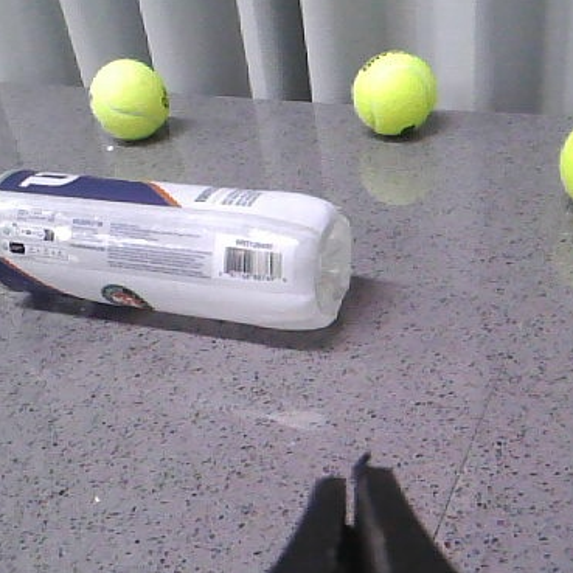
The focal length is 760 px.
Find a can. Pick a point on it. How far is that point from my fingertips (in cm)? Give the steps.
Where the fingertips would meet: at (357, 529), depth ≈ 11.7 cm
Can: at (250, 256), depth ≈ 38.7 cm
Ahead = object depth - fingertip depth = 38.7 - 11.7 = 27.0 cm
Right of the fingertips ≈ -5.3 cm
Down from the fingertips ≈ -6.5 cm
Straight-line distance = sqrt(ahead^2 + right^2 + down^2) = sqrt(27.0^2 + (-5.3)^2 + (-6.5)^2) = 28.3 cm
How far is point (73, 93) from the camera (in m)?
0.813
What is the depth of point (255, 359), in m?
0.394
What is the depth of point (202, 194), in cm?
40.4
